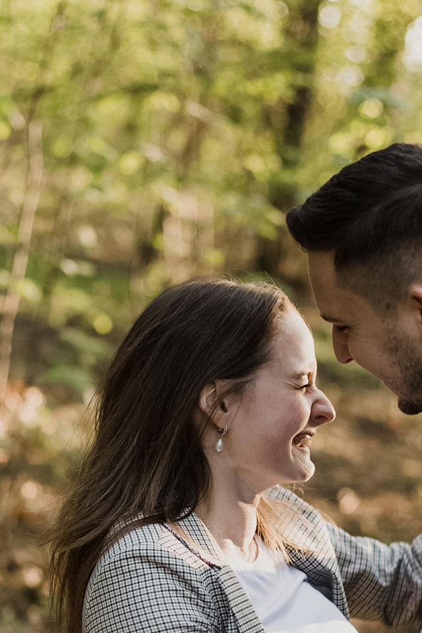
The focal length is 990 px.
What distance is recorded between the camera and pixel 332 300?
2.13 m

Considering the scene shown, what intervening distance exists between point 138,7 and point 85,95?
1.63 meters

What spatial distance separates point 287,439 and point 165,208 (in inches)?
168

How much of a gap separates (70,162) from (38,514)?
203cm

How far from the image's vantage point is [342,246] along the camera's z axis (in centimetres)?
208

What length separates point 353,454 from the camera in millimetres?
7883

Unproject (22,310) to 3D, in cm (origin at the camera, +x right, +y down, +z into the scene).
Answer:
(-172, -5, 908)

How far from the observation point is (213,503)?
217 cm

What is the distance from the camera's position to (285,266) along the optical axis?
10.0 metres

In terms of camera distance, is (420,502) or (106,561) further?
(420,502)

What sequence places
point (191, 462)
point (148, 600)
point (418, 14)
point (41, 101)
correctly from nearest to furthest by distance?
1. point (148, 600)
2. point (191, 462)
3. point (41, 101)
4. point (418, 14)

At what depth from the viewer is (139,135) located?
25.6 ft

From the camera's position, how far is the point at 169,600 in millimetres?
1853

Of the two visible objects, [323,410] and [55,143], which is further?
[55,143]

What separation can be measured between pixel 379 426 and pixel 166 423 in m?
6.69

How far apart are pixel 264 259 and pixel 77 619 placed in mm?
7993

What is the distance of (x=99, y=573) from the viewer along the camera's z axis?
1941mm

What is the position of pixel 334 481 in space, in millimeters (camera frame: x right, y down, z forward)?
(908, 1218, 7243)

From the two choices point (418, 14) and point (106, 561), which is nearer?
point (106, 561)

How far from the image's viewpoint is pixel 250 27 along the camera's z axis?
7.28 meters

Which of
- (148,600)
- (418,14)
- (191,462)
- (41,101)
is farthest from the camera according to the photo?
(418,14)

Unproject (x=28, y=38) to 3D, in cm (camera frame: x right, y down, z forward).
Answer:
(-102, -155, 569)

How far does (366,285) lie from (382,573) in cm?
79
